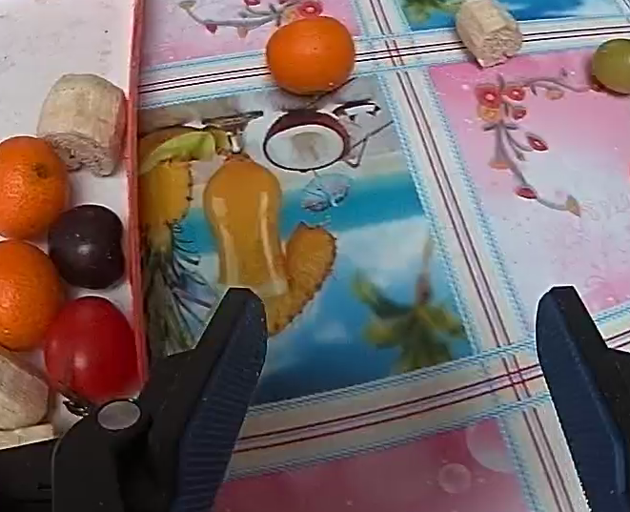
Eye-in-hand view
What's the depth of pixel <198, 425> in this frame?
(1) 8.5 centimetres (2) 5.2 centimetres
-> 1
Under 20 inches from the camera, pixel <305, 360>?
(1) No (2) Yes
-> 2
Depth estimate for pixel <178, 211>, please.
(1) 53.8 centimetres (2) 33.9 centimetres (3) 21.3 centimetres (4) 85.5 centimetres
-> 3
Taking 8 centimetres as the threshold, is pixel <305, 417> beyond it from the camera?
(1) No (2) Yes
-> 2
